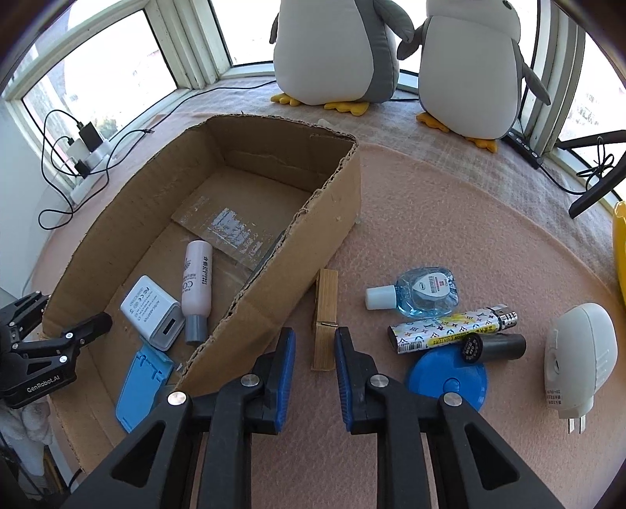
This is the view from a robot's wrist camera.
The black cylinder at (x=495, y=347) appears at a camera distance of 9 centimetres.
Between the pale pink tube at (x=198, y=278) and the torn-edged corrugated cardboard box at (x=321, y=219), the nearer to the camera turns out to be the torn-edged corrugated cardboard box.
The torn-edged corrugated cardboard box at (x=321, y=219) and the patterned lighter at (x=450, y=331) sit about 9 centimetres from each other.
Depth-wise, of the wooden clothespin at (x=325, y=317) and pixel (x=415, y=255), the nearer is the wooden clothespin at (x=325, y=317).
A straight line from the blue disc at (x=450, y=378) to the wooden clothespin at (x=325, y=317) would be 8 centimetres long.
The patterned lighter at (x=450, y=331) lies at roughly 11 centimetres from the camera.
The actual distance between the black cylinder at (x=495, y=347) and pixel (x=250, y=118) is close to 22 centimetres.
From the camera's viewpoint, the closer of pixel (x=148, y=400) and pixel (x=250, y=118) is pixel (x=148, y=400).
